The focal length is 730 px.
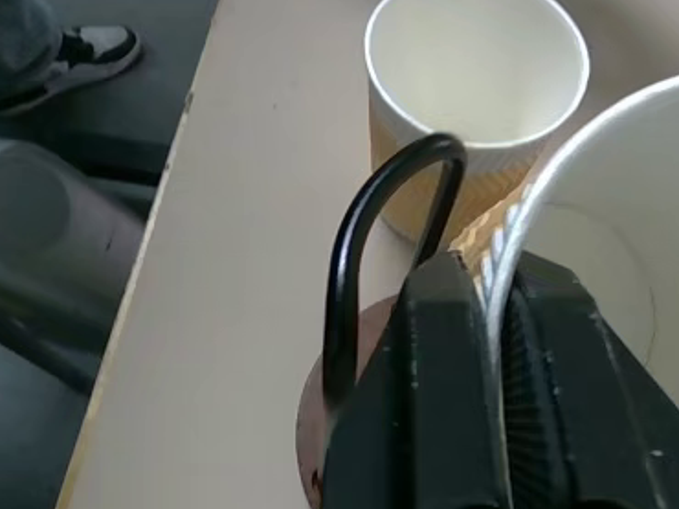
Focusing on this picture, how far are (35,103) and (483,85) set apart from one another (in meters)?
1.052

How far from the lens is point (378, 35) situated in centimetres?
23.4

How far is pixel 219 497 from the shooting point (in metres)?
0.247

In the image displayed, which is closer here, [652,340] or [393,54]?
[652,340]

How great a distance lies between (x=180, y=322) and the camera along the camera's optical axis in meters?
0.271

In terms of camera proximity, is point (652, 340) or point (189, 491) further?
point (189, 491)

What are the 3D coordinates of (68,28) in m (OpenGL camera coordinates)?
(-0.430, 0.361, -1.163)

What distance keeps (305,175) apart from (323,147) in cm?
1.6

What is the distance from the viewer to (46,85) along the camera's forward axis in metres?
1.154

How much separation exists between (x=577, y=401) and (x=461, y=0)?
0.210m

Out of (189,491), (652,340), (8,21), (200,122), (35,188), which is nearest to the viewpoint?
(652,340)

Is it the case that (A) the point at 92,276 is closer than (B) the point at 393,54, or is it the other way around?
(B) the point at 393,54

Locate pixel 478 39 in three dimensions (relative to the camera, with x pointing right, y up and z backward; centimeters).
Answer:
(5.1, 7.8, -25.6)

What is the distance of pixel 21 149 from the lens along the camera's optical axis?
42.1 cm

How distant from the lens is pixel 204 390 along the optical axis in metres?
0.261

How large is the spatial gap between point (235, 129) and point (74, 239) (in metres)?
0.173

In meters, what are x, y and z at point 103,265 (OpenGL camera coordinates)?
(-0.142, -0.006, -0.453)

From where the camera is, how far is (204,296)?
0.276 metres

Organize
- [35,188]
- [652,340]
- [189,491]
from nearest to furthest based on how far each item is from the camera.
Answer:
[652,340]
[189,491]
[35,188]

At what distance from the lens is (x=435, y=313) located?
2.81 inches

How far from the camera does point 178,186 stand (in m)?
0.297
